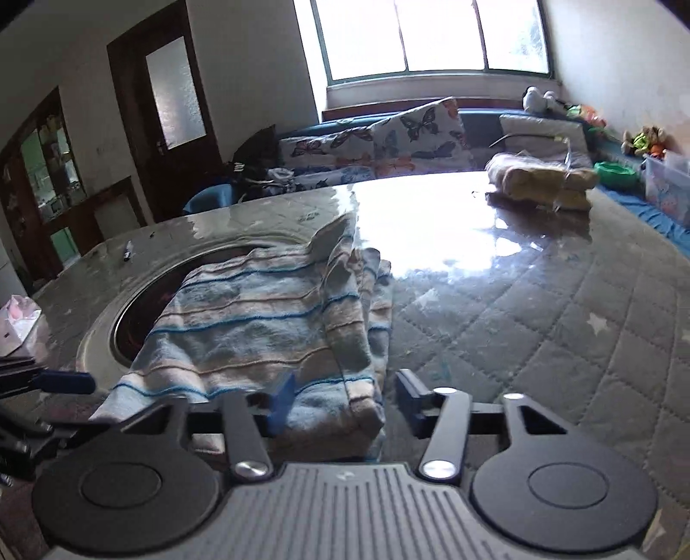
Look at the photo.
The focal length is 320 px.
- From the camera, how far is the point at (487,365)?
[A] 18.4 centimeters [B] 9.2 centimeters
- [A] 18.4 centimeters
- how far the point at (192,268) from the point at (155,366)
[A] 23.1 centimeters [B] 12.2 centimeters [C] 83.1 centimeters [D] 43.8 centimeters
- [A] 23.1 centimeters
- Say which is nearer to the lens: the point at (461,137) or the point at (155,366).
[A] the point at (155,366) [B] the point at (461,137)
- [A] the point at (155,366)
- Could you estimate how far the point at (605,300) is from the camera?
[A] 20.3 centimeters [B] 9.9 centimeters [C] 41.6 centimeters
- [A] 20.3 centimeters
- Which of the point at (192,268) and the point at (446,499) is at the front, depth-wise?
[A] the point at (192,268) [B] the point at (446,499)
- [B] the point at (446,499)
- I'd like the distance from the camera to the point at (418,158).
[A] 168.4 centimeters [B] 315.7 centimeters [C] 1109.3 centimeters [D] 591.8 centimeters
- [A] 168.4 centimeters
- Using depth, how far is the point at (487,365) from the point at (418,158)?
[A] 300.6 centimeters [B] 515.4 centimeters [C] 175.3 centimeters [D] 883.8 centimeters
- [C] 175.3 centimeters
